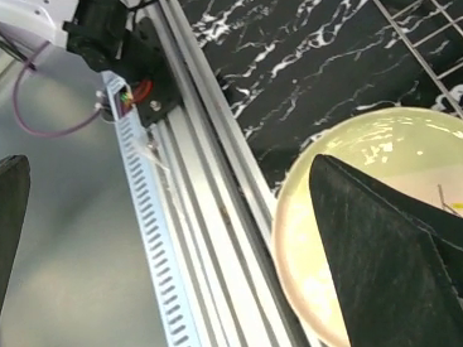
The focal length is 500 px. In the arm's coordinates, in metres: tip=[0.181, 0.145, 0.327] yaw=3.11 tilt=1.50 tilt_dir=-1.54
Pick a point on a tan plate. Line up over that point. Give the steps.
Tan plate: pixel (424, 153)
Going straight down, the gripper lands at: (449, 322)
Offset right in the picture ≈ 0.020 m, ignoring height (the point only appears left of the landing spot because of the viewpoint)
Offset up in the picture ≈ 0.129 m
Picture right, in the arm's axes = (cos(yaw), sin(yaw)) = (cos(3.11), sin(3.11)) = (-1.000, 0.032)
Picture up, in the arm's axes = (-sin(yaw), cos(yaw)) = (-0.032, -1.000)
Move = offset right × picture right + offset up × picture up = 0.020 × (-1.000, 0.032) + 0.129 × (-0.032, -1.000) = (-0.024, -0.128) m
Target = tip + move = (0.181, 0.145) + (-0.024, -0.128) = (0.157, 0.017) m
Distance to move = √((-0.024)² + (-0.128)²) = 0.130 m
Lined up before moving (within 0.02 m)? 0.130 ≥ 0.02, so no
